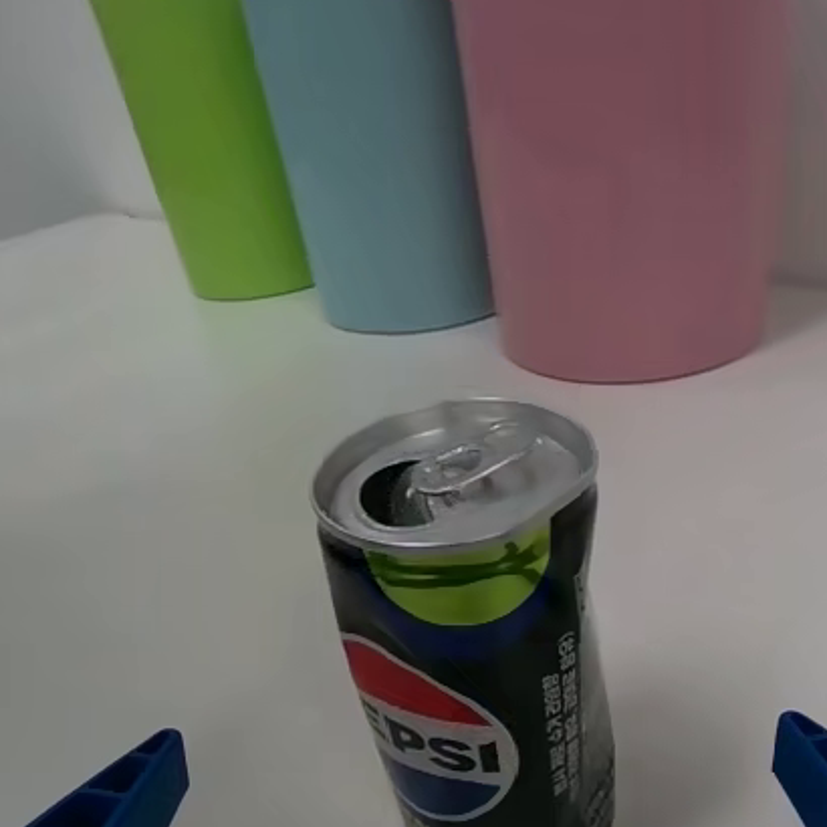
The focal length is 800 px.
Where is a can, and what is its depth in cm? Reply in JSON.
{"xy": [475, 646], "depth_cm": 13.2}
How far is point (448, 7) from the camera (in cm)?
40.7
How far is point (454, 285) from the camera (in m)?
0.487
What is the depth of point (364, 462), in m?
0.151
